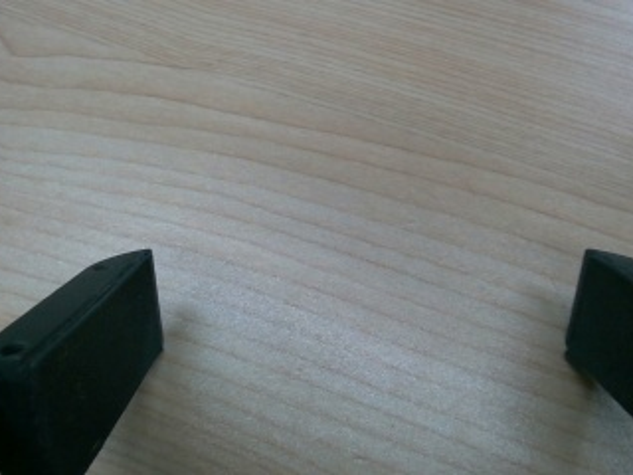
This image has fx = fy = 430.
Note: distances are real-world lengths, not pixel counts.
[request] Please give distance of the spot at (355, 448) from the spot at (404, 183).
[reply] ~66 mm
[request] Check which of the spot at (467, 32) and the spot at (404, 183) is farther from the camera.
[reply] the spot at (467, 32)
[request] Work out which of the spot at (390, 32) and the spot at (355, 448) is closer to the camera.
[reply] the spot at (355, 448)
